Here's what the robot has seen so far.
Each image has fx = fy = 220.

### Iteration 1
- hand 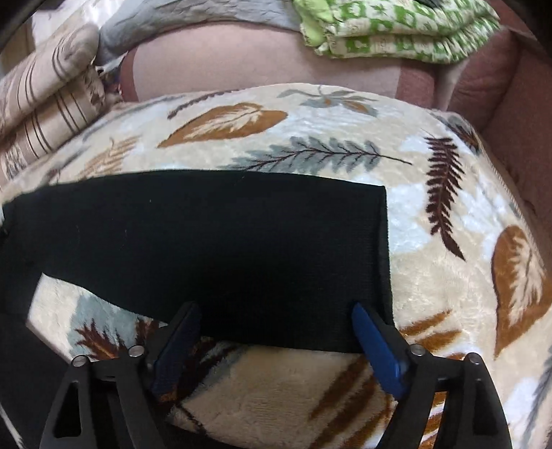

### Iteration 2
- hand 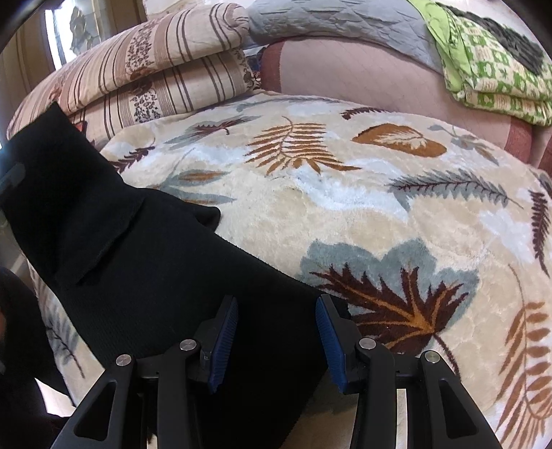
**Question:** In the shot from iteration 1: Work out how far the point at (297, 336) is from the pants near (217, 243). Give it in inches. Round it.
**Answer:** about 3 inches

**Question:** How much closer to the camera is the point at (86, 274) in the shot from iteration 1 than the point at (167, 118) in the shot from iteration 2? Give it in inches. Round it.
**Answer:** 11 inches

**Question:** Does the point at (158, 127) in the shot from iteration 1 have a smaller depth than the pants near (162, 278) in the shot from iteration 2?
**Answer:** no

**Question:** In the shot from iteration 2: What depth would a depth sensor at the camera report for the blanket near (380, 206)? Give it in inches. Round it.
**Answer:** about 7 inches

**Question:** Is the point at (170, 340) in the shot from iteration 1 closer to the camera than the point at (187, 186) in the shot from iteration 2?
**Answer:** yes

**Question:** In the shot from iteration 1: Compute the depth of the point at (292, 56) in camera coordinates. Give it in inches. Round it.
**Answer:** about 14 inches

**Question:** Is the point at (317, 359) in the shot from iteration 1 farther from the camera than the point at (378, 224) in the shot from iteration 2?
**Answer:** no

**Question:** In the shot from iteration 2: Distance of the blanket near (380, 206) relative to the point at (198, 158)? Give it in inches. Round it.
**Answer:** about 8 inches

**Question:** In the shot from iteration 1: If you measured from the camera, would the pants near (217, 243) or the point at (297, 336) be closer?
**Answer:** the point at (297, 336)

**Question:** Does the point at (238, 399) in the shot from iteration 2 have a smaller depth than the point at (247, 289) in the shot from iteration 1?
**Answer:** yes

